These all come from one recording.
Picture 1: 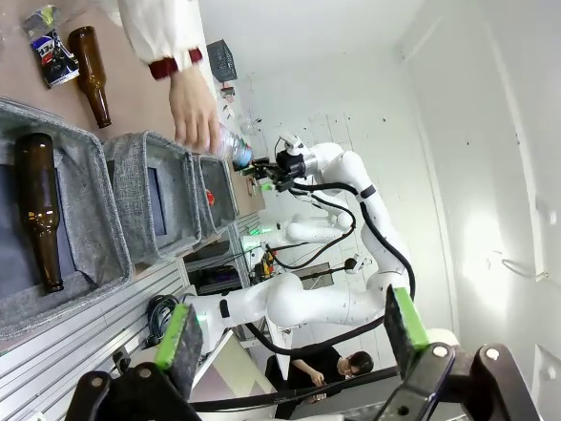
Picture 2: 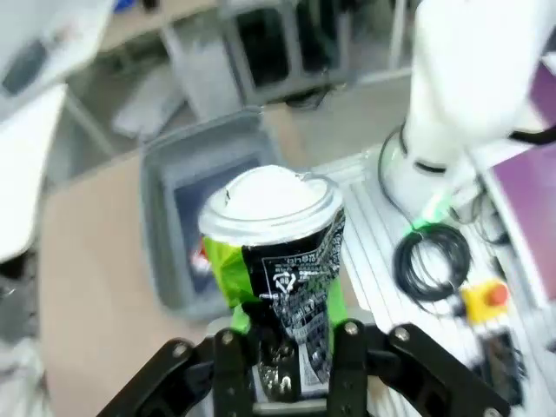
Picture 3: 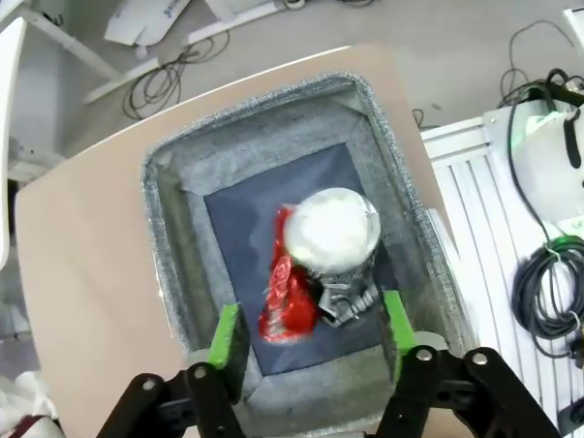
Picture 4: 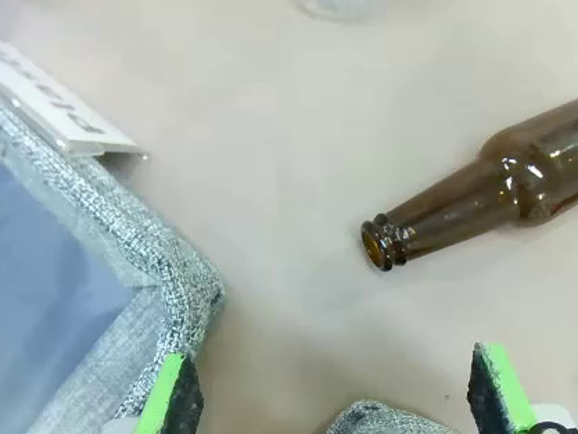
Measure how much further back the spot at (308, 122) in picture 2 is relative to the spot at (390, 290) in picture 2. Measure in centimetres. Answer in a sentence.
The distance from the camera to the spot at (308, 122) in picture 2 exceeds that to the spot at (390, 290) in picture 2 by 115 cm.
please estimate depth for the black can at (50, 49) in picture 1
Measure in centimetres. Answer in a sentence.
The black can at (50, 49) in picture 1 sits 39 cm from the camera.
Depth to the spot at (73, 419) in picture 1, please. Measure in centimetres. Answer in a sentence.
The camera sees the spot at (73, 419) in picture 1 at a depth of 7 cm.
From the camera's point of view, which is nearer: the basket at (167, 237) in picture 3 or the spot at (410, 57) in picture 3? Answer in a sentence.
When the basket at (167, 237) in picture 3 and the spot at (410, 57) in picture 3 are compared by distance to the camera, the closer is the basket at (167, 237) in picture 3.
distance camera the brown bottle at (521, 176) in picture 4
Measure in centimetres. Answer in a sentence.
In camera coordinates, the brown bottle at (521, 176) in picture 4 has a depth of 23 cm.
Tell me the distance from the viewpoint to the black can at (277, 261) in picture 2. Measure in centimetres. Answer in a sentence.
The black can at (277, 261) in picture 2 is at a depth of 11 cm.
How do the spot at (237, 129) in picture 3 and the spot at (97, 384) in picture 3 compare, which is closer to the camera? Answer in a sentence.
Of the two, the spot at (237, 129) in picture 3 and the spot at (97, 384) in picture 3, the one nearest the camera is the spot at (237, 129) in picture 3.
